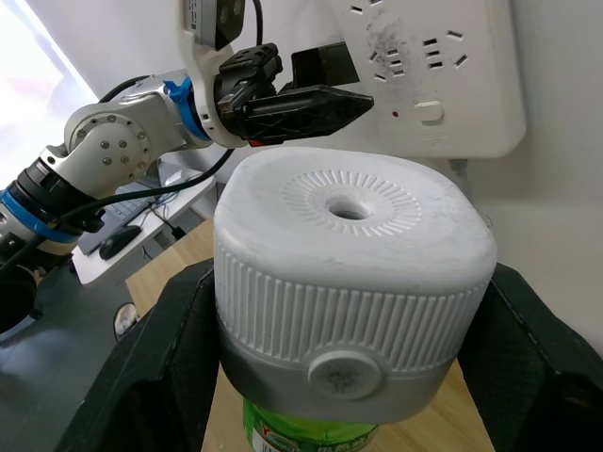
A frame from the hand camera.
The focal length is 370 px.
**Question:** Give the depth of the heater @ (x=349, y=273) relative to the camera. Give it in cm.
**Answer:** Roughly 6.1 cm

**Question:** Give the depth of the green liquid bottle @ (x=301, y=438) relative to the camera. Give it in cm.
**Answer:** Roughly 8.6 cm

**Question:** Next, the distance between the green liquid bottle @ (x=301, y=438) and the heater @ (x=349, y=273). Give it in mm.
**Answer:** Roughly 50 mm

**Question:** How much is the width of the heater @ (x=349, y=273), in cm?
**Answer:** Roughly 5.1 cm

